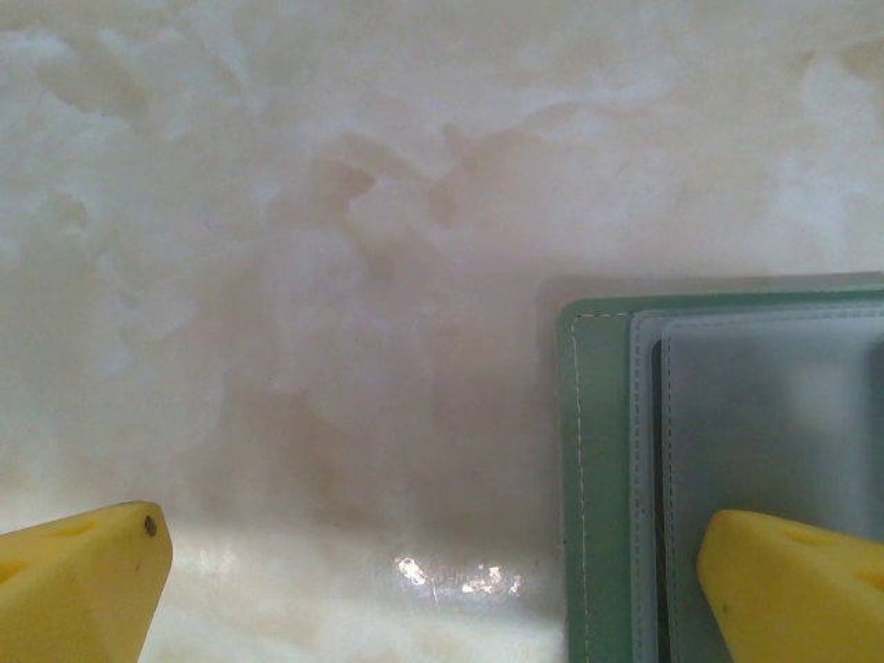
left or right to line up w/ the sage-green folding wallet at [618, 620]?
=> right
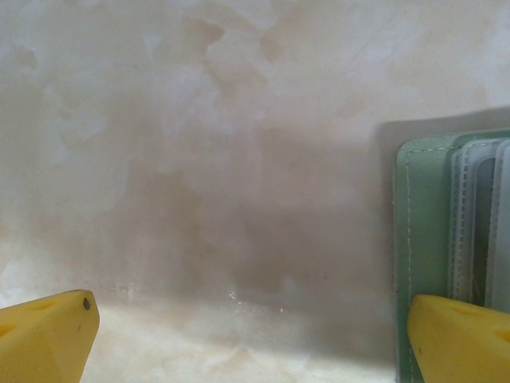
left or right to line up w/ the sage-green wallet at [441, 239]?
=> right
